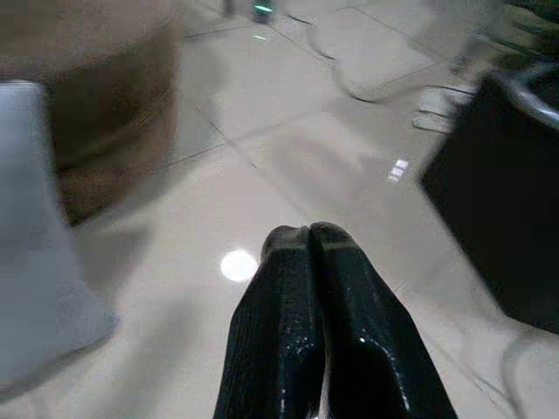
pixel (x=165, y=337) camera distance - 59.4 cm
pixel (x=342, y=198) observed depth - 84.9 cm
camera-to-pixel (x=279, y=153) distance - 92.0 cm
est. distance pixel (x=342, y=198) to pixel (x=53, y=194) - 59.6 cm
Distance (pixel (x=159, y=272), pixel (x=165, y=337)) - 13.1 cm
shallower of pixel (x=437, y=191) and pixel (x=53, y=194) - pixel (x=53, y=194)
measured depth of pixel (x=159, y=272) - 67.8 cm
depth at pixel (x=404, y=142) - 101.9 cm
